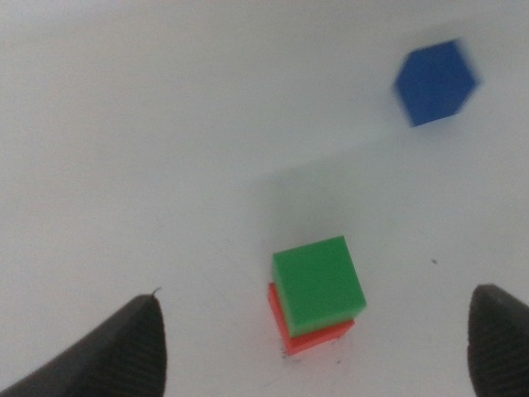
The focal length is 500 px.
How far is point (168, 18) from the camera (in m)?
0.525
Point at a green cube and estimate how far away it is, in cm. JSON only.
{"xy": [319, 290], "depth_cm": 31.8}
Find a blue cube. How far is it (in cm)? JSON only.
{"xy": [436, 82], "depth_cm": 44.6}
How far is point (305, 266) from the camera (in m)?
0.323
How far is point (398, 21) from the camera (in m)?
0.538
